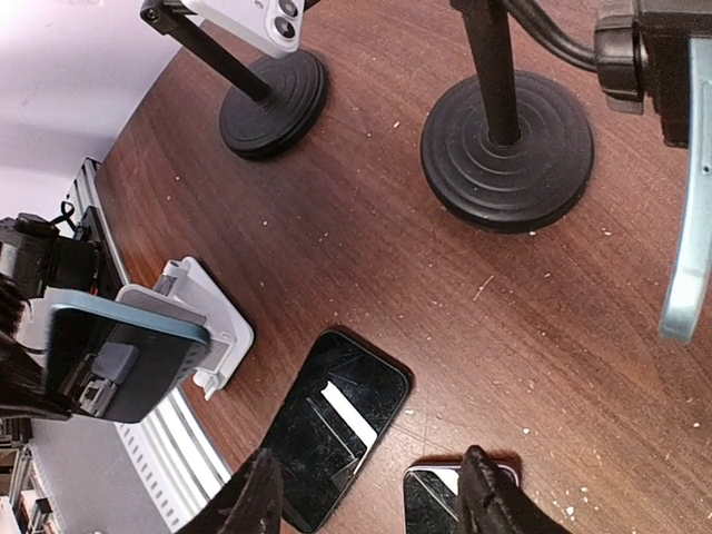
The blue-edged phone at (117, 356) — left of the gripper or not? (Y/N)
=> Y.
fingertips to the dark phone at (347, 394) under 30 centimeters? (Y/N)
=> Y.
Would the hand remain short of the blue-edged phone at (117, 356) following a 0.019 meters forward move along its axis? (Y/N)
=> Y.
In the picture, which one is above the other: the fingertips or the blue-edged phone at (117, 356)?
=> The blue-edged phone at (117, 356).
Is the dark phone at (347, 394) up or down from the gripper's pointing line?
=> Down.
